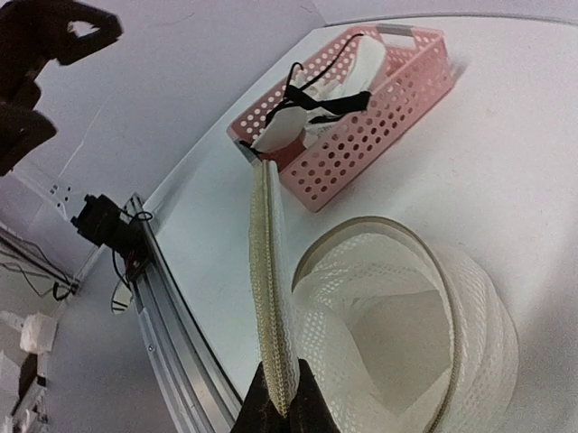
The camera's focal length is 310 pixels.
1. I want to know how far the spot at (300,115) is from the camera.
It's about 39.2 centimetres away.
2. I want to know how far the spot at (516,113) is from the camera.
It's about 27.6 centimetres away.
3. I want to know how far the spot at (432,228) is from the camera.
It's about 27.4 centimetres away.
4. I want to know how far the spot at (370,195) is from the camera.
It's about 34.3 centimetres away.
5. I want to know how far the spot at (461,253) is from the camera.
It's about 24.2 centimetres away.
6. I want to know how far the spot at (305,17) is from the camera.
It's about 78.6 centimetres away.
